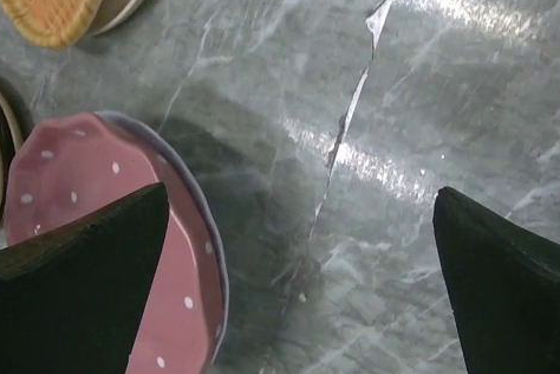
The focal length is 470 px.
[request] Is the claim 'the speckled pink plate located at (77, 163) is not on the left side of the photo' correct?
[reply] no
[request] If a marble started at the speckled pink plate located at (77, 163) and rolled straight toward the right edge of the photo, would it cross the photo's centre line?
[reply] yes
